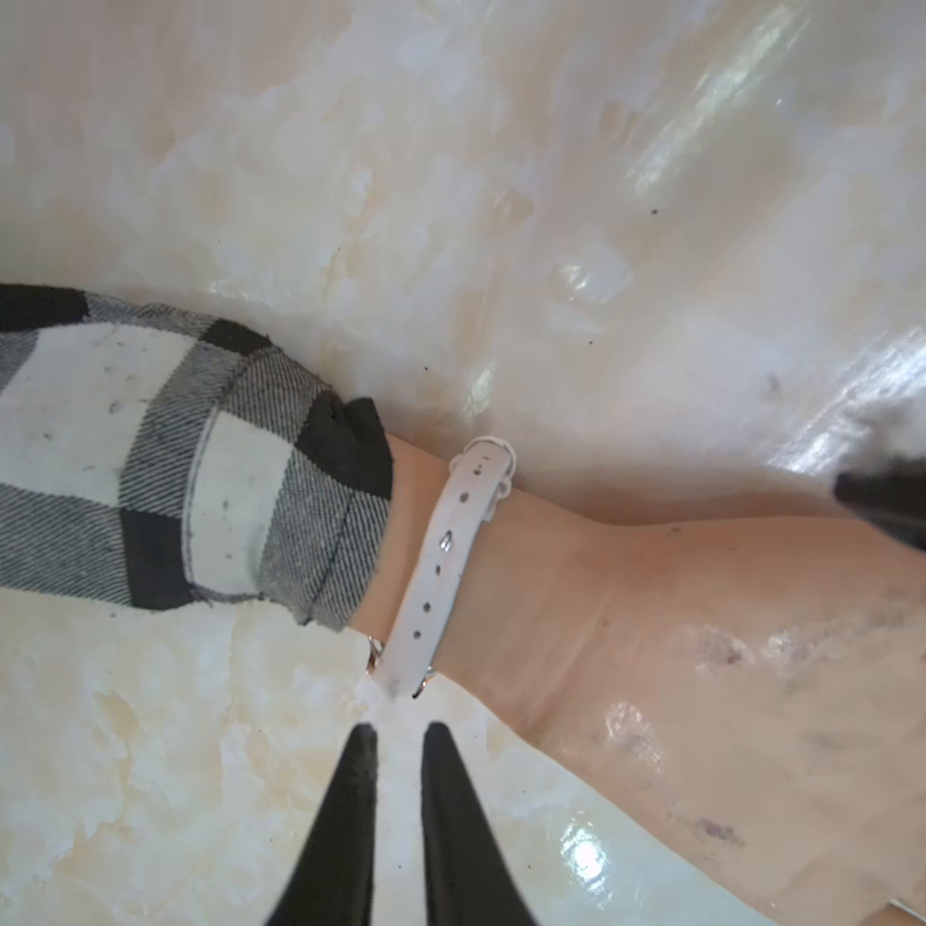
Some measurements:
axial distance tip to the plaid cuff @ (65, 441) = 0.044 m
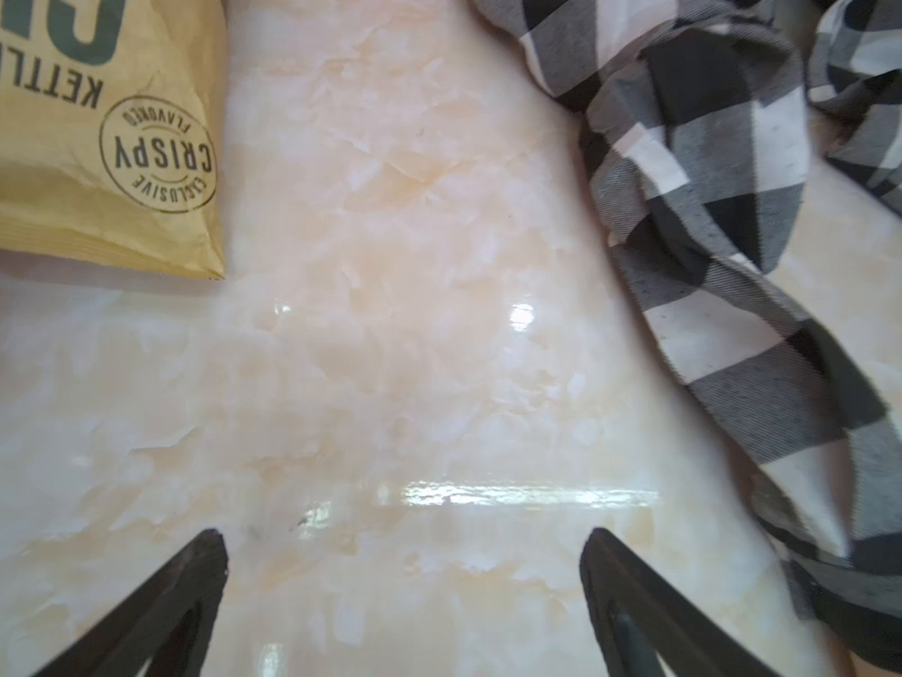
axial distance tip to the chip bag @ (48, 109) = 0.103 m
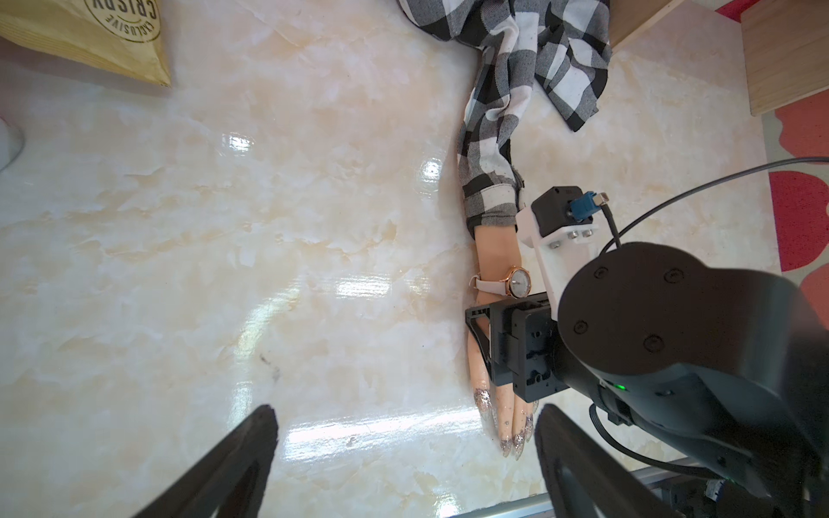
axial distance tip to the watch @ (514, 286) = 0.168 m
